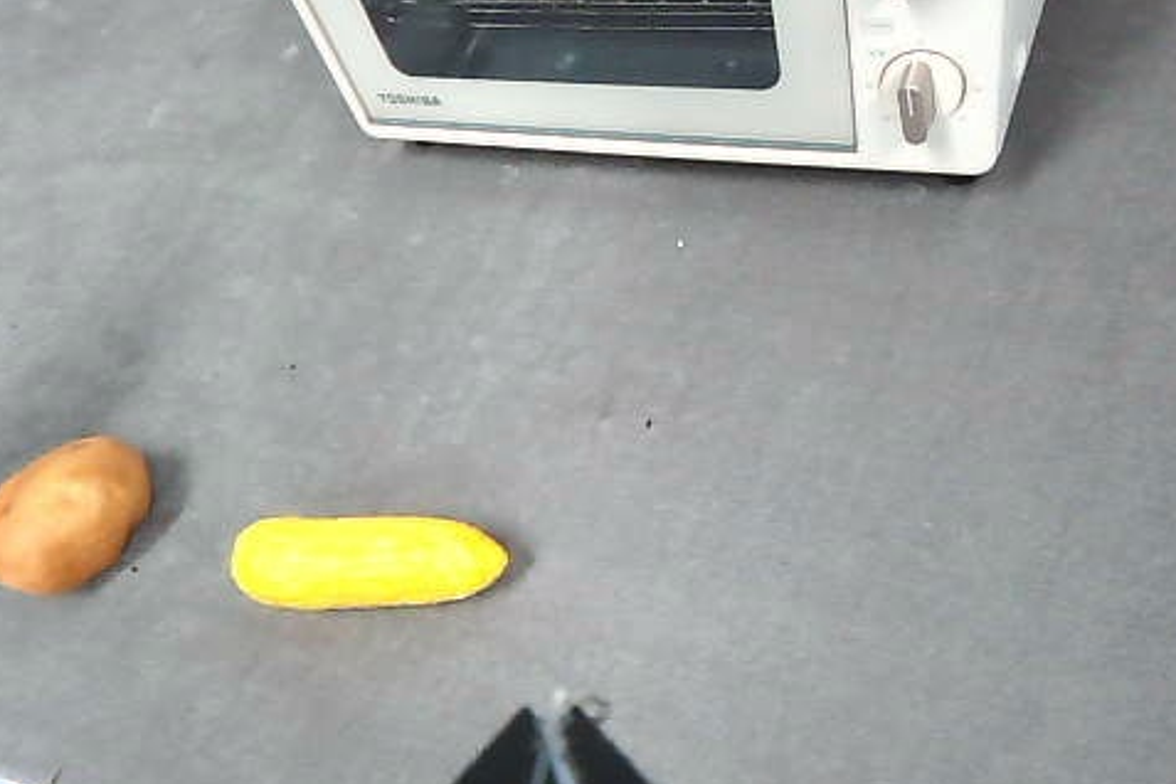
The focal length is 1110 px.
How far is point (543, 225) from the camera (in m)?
0.630
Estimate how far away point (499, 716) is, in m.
0.488
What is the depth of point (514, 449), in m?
0.558
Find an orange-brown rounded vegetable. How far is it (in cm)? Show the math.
Position in the image: (60, 521)
Endpoints: (30, 463), (101, 570)
Apparent span = √((101 − 30)² + (570 − 463)²) = 128 px
Actual span ≈ 6.4 cm
Distance = focal length × actual span ÷ apparent span = 1110 × 6.4 ÷ 128 = 55.5 cm
